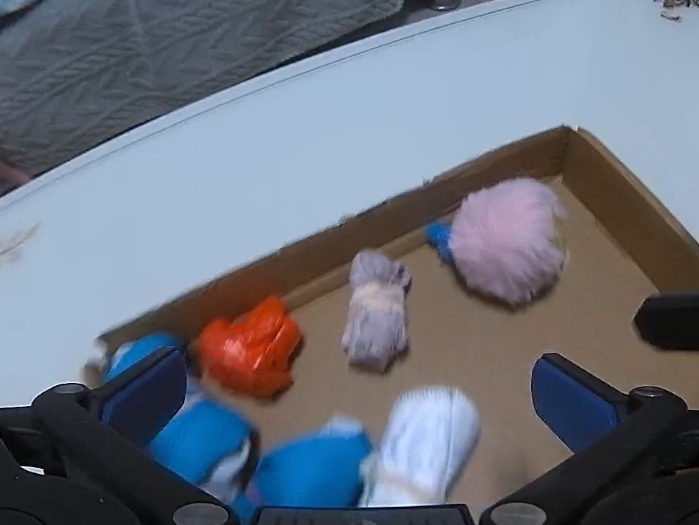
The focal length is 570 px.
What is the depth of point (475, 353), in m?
0.288
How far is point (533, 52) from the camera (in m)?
0.410
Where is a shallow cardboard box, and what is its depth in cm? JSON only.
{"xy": [646, 208], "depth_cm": 27.7}
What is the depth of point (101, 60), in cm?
74.6
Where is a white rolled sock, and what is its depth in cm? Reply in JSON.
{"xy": [426, 442], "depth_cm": 23.7}
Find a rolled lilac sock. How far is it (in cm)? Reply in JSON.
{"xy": [375, 309], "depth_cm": 27.7}
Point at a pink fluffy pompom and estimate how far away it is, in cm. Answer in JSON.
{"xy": [509, 251], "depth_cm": 26.9}
